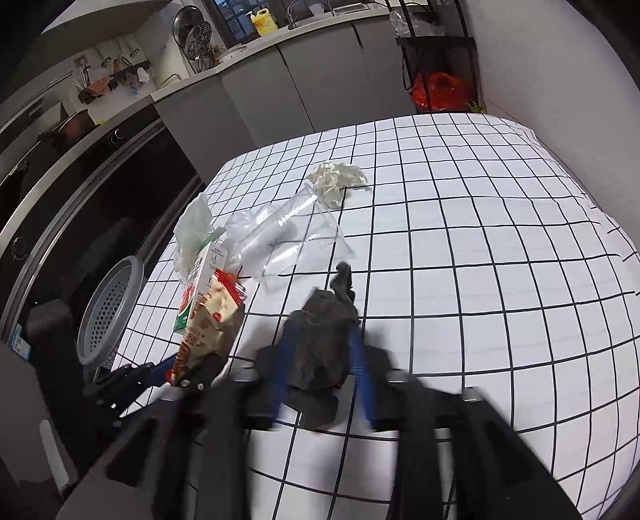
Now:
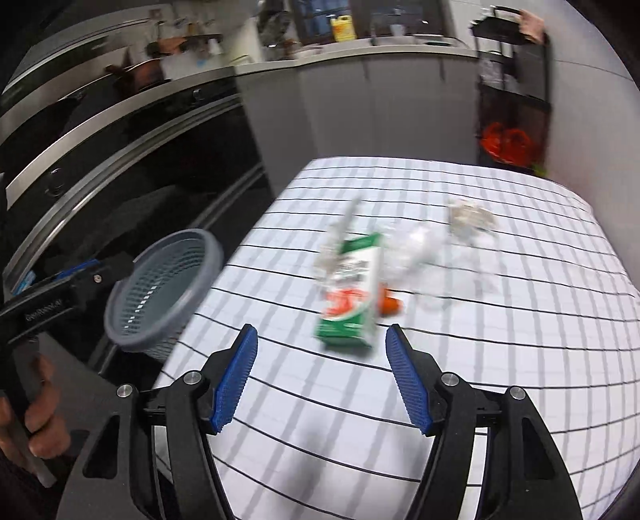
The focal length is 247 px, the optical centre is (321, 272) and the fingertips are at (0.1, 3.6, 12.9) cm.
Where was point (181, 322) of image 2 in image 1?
[116, 337]
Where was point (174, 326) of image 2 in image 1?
[112, 341]
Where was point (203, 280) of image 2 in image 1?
[127, 300]
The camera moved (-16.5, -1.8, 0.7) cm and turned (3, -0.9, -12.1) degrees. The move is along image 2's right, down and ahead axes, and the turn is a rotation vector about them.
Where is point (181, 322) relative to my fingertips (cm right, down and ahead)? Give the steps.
Same point in image 1: (116, 337)
Lens distortion: too large to triangulate
Depth by eye ≈ 29.1 cm
Right of the camera ≈ -19.0 cm
Down from the camera ≈ 6.7 cm
From the fingertips = (right, down, depth) - fingertips = (-19.0, 6.7, 29.1) - (0.1, 3.6, 12.9) = (-19.1, 3.1, 16.2) cm
Between the fingers? no
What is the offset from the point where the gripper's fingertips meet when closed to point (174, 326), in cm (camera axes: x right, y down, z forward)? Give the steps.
Same point in image 1: (112, 341)
Lens distortion: too large to triangulate
Depth by eye ≈ 28.5 cm
Right of the camera ≈ -19.9 cm
Down from the camera ≈ 7.2 cm
From the fingertips = (right, down, depth) - fingertips = (-19.9, 7.2, 28.5) - (0.1, 3.6, 12.9) = (-20.0, 3.6, 15.6) cm
Between the fingers? no
